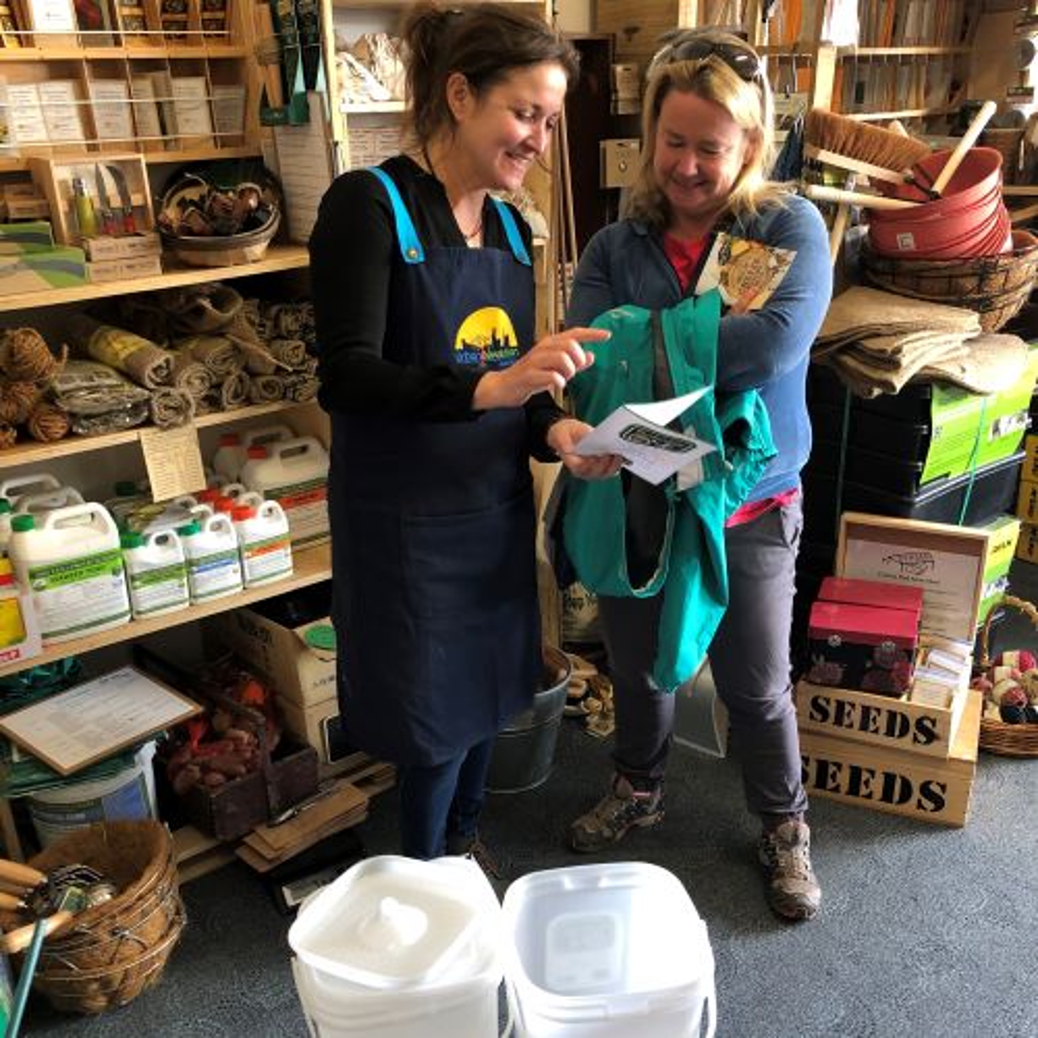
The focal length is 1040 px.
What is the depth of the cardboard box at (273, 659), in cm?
216.0
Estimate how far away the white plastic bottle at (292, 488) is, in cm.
219.5
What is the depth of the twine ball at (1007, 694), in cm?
240.0
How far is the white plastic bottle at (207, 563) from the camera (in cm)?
201.4
